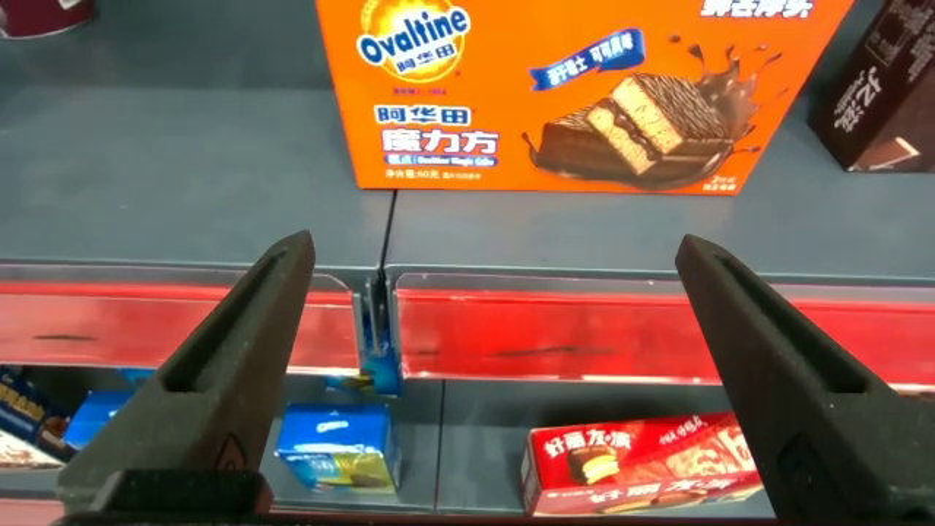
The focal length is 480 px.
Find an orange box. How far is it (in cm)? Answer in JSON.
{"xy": [550, 95], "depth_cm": 18.6}
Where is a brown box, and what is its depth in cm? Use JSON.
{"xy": [874, 114], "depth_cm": 21.3}
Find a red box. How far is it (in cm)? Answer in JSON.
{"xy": [615, 468], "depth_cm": 43.3}
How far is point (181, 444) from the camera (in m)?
0.07
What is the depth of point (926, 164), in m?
0.22
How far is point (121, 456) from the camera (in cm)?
6.5
